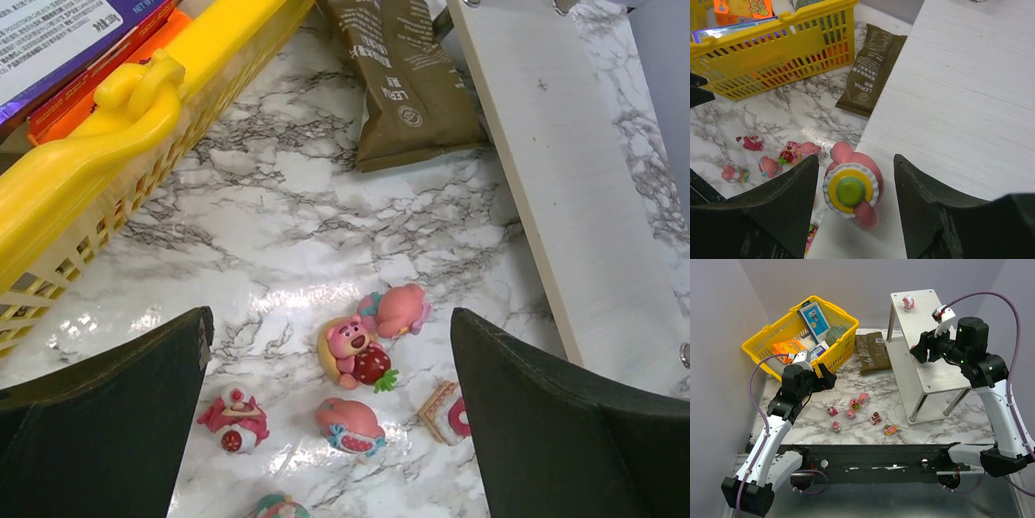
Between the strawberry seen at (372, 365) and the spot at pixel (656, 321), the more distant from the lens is the spot at pixel (656, 321).
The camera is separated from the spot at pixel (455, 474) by 40.7 cm.
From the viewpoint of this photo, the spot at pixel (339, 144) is 43.3 cm away.
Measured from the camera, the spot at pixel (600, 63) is 68.1 cm away.
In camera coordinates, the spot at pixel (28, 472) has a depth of 6.5 cm.
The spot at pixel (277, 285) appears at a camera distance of 37.4 cm.
